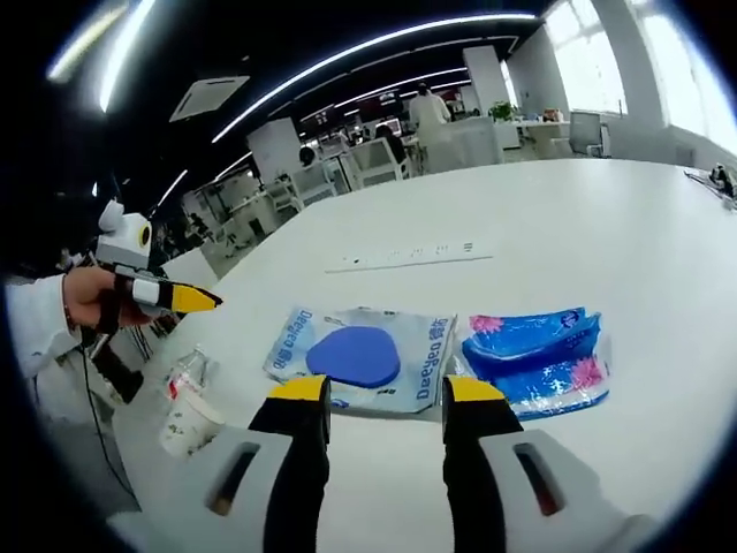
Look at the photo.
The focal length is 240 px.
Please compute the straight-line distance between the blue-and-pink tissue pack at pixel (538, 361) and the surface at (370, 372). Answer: approximately 0.154 m
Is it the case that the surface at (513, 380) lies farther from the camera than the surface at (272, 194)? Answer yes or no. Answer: no
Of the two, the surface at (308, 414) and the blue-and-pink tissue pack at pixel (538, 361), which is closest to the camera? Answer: the surface at (308, 414)
